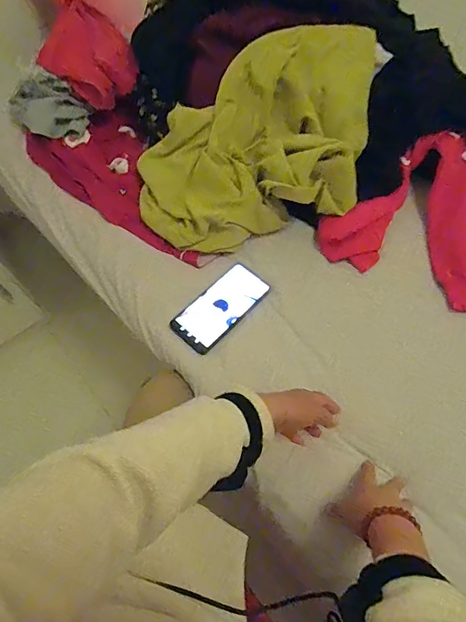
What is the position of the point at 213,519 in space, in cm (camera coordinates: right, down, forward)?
(-2.6, 27.3, 55.8)

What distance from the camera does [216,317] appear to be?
66.5cm

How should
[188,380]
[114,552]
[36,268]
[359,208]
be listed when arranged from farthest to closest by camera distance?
[36,268]
[359,208]
[188,380]
[114,552]

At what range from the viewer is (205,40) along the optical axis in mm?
695

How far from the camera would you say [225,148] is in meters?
0.682

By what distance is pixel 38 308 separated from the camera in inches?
46.69

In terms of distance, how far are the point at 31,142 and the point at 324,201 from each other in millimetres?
533

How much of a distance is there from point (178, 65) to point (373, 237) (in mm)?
432

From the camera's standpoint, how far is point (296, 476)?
580 mm

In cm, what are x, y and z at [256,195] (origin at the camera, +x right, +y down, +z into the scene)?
(3.7, -18.4, 67.9)

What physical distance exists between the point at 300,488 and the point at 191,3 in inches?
31.01

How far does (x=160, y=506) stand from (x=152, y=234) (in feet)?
1.603

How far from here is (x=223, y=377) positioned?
2.055 ft

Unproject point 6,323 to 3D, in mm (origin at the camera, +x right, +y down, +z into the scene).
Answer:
(-613, 33, 1154)

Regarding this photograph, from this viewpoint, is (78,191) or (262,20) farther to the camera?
(78,191)

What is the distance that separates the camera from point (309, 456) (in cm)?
59.5

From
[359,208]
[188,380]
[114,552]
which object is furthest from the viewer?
[359,208]

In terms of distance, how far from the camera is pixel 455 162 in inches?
27.80

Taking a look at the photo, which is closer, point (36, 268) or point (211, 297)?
point (211, 297)

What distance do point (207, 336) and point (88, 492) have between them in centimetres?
38.5

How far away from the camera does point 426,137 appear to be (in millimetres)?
714

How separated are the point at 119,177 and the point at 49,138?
142mm
